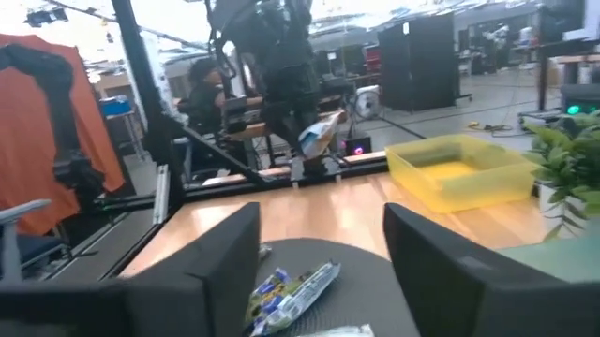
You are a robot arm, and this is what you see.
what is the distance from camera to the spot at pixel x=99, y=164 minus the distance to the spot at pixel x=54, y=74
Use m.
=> The spot at pixel x=99, y=164 sits 2.24m further back.
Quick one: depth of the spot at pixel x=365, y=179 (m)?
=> It's roughly 0.72m from the lens.
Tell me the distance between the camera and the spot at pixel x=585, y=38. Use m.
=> Its depth is about 2.80m.
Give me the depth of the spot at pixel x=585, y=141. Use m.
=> It's about 0.35m away.
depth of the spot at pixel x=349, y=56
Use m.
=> I'd say 5.05m.
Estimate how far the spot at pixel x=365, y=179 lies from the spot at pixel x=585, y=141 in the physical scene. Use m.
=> It comes to 0.42m.
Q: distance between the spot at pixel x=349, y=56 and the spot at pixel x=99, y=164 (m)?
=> Just about 3.92m.
